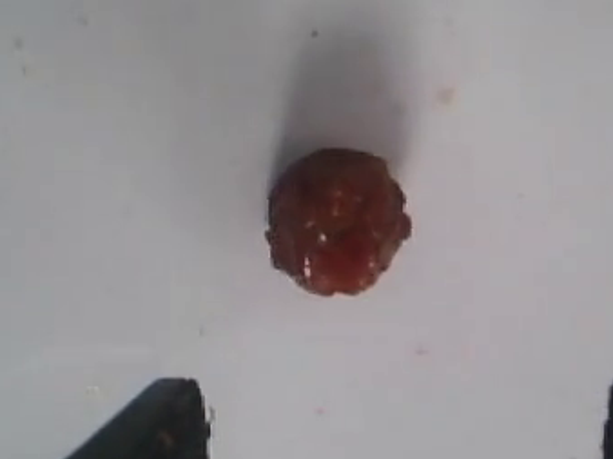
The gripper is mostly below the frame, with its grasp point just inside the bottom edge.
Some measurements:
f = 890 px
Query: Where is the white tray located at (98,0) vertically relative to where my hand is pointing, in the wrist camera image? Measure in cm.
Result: Up: 5.3 cm
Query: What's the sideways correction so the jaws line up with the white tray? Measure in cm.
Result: Left: 4.7 cm
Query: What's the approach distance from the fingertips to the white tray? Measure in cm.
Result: 3.9 cm
